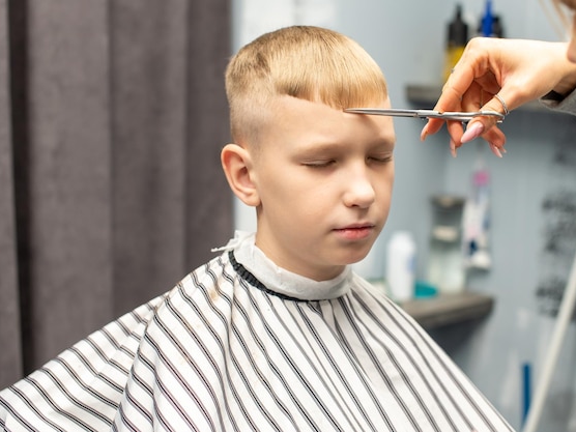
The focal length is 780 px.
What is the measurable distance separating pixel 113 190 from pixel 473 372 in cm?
155

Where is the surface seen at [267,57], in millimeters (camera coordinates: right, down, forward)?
(-32, -253, 1251)

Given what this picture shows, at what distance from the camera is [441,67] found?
9.31ft

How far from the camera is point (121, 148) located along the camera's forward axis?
2061 millimetres

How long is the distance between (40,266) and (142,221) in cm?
33

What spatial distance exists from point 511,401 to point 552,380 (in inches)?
8.2

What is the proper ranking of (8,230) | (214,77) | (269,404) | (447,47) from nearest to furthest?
(269,404) < (8,230) < (214,77) < (447,47)

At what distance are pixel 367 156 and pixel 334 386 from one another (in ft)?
1.18

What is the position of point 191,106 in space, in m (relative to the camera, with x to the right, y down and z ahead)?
(-0.27, -0.31, 2.21)

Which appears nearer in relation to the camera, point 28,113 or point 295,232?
point 295,232

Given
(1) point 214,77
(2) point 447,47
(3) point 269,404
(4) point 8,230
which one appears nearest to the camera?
(3) point 269,404

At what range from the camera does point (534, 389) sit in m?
2.69

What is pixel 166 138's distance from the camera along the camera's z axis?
2.11 meters

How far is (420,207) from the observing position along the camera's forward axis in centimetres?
286

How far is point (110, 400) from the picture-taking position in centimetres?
121

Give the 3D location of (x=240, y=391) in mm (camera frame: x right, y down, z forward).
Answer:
(-70, 259, 1157)

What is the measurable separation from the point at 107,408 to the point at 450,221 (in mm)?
1892

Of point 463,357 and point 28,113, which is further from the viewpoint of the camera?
point 463,357

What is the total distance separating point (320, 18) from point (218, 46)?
417 millimetres

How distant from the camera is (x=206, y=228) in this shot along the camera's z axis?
2.28m

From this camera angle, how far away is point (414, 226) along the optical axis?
113 inches

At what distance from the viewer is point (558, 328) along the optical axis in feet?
7.99

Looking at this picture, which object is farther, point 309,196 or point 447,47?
point 447,47
